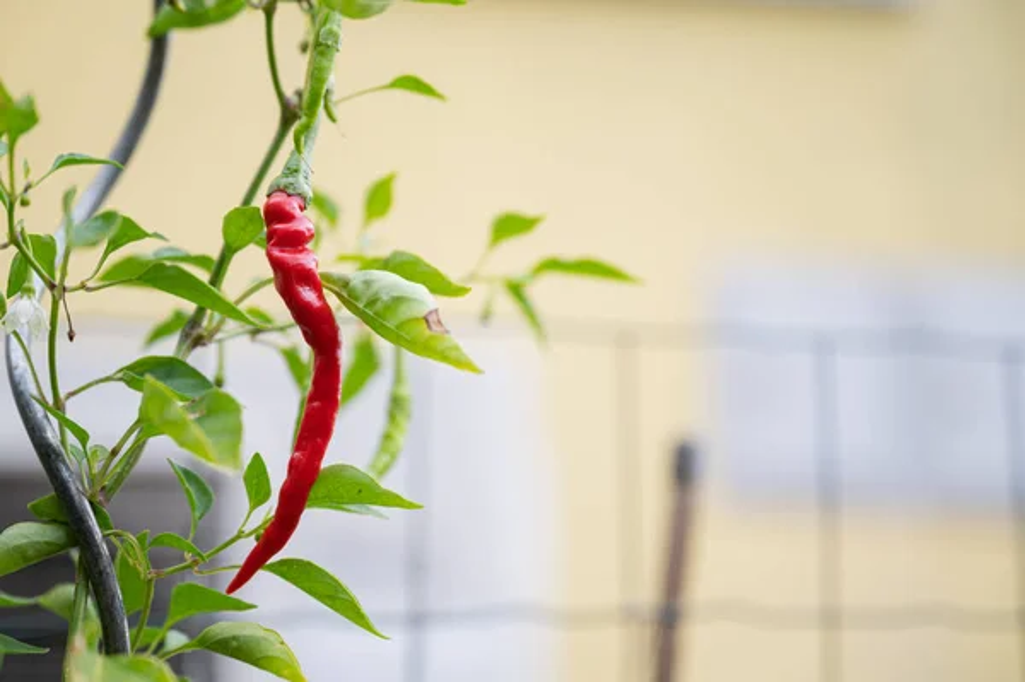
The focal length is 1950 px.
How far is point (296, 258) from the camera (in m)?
0.603
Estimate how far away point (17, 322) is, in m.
0.632
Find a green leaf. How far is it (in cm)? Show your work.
Position in the image: (398, 313)
Edge pixels: (322, 274), (479, 368)
Apparent span = √((479 − 322)² + (368 − 274)²) = 183 px
Physical span ≈ 5.5 cm
Distance from the camera = focal length × physical span / apparent span = 1950 × 5.5 / 183 = 58.6 cm
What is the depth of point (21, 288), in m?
0.655
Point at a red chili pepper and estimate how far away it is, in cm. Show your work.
Position in the image: (323, 368)
Edge pixels: (245, 583), (303, 200)
Apparent span = √((303 − 245)² + (583 − 200)²) = 387 px
Physical span ≈ 12.2 cm
Distance from the camera = focal length × physical span / apparent span = 1950 × 12.2 / 387 = 61.5 cm
